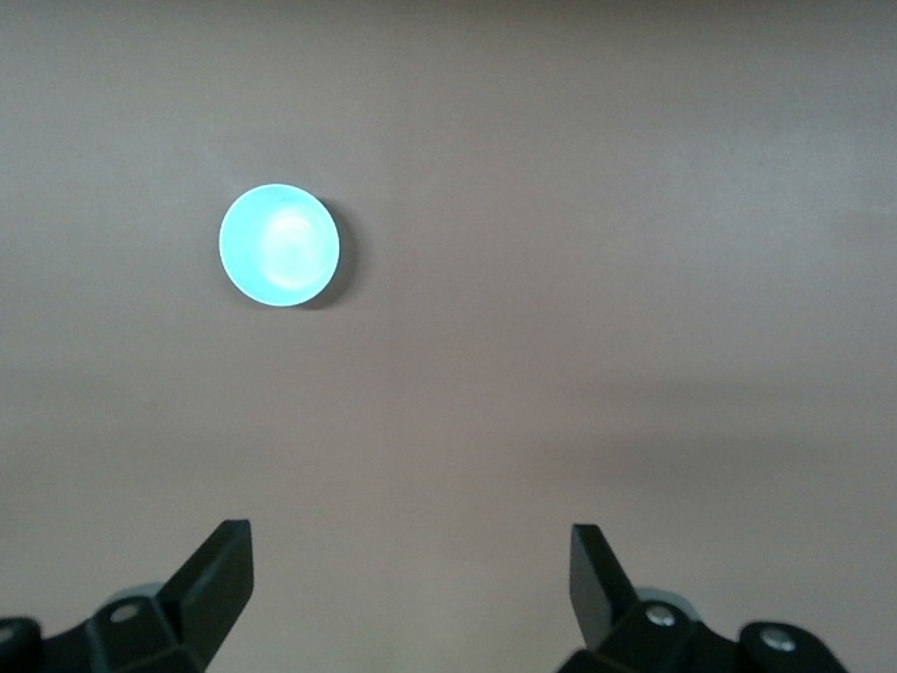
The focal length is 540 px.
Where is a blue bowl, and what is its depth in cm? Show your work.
Pixel: (278, 241)
Opposite edges: (278, 184), (278, 306)
Size in the image = 306 - 184 = 122 px
Physical size ≈ 12.3 cm
Distance = focal length × physical size / size in the image = 540 × 12.3 / 122 = 54.4 cm
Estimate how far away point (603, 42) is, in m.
0.549
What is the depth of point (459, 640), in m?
0.640
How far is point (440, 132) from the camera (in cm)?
56.3
